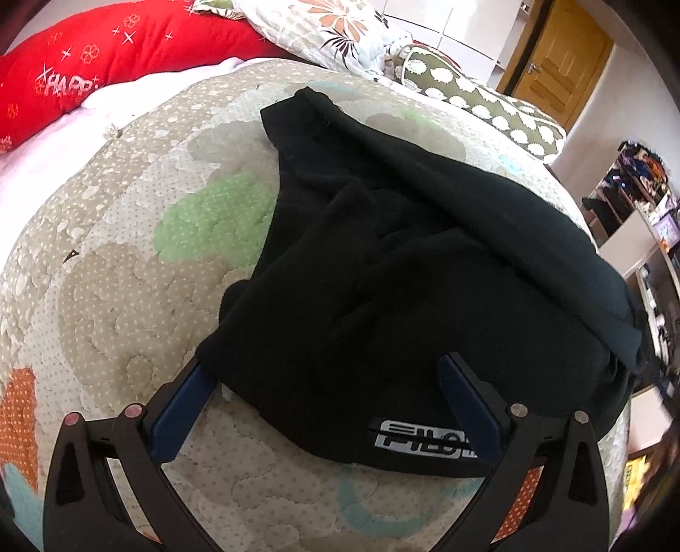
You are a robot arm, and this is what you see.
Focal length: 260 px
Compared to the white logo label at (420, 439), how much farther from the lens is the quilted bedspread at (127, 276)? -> around 2.7 centimeters
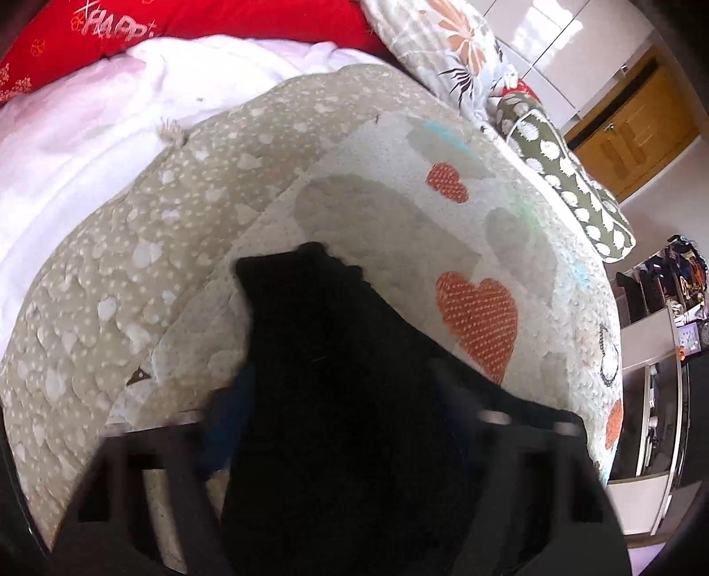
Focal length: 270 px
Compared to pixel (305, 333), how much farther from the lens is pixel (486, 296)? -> around 6.2 centimeters
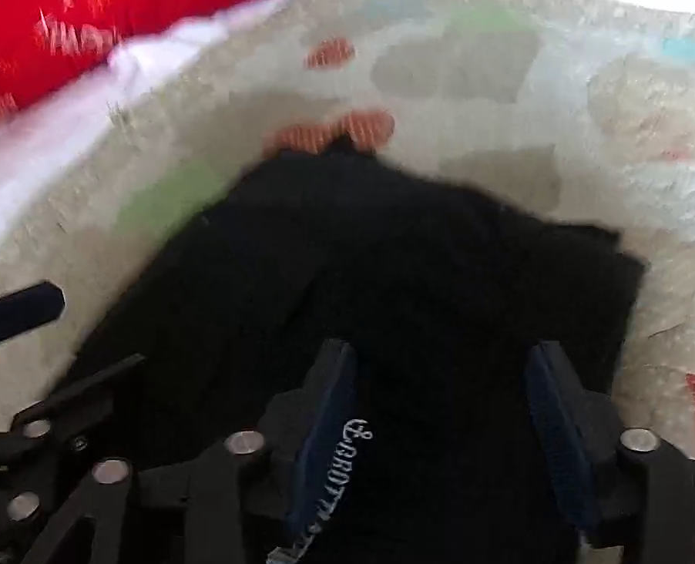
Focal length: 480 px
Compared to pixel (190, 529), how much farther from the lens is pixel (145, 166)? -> around 29.1 centimeters
